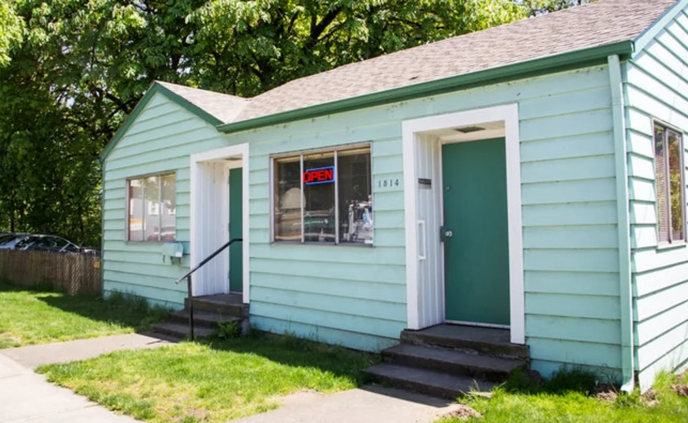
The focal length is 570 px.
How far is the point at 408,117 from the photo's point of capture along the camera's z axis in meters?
6.64

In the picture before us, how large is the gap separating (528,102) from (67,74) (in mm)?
13498

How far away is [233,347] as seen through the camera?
7.61 m

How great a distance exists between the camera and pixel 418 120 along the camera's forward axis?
6.53 meters

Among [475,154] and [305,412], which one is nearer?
[305,412]

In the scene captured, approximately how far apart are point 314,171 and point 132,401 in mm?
3749

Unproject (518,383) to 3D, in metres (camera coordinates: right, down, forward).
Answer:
(1.58, 1.56, 5.29)

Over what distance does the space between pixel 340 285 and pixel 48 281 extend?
1066cm

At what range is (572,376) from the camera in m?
5.23

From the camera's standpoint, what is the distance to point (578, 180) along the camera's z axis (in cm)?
537

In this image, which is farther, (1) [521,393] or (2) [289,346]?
(2) [289,346]

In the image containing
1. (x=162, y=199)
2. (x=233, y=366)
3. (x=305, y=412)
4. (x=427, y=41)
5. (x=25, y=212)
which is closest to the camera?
(x=305, y=412)

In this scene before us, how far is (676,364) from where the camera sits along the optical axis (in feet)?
20.8

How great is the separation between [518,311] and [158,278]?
6952mm

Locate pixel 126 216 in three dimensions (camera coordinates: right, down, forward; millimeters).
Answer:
(-4412, 101, 11408)

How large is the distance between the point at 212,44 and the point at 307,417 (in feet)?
42.2

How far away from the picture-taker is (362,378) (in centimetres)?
592

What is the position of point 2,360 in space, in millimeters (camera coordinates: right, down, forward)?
(-4327, 1881, 7066)

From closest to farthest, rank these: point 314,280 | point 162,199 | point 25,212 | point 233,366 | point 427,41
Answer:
1. point 233,366
2. point 314,280
3. point 162,199
4. point 427,41
5. point 25,212

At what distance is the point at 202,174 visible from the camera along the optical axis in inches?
377

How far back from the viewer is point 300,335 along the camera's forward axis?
25.5 ft

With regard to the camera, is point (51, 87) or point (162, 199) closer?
point (162, 199)

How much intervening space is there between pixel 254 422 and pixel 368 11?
13.0 m
